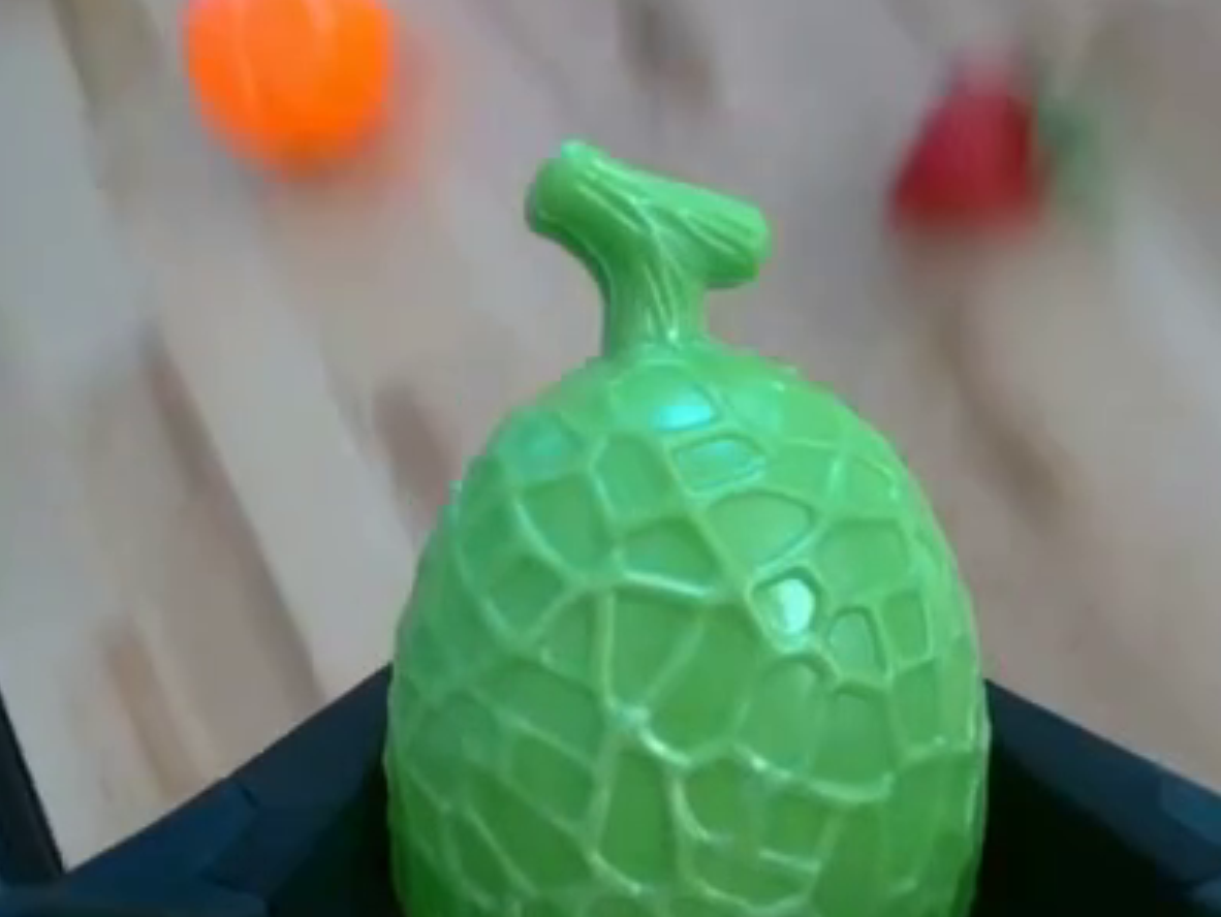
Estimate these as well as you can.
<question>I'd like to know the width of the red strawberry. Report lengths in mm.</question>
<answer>About 25 millimeters.</answer>
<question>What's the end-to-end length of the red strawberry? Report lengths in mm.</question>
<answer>About 37 millimeters.</answer>
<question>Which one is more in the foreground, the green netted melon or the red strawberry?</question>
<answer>The green netted melon.</answer>
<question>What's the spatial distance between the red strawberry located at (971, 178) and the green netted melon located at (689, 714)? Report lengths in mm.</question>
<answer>About 195 millimeters.</answer>
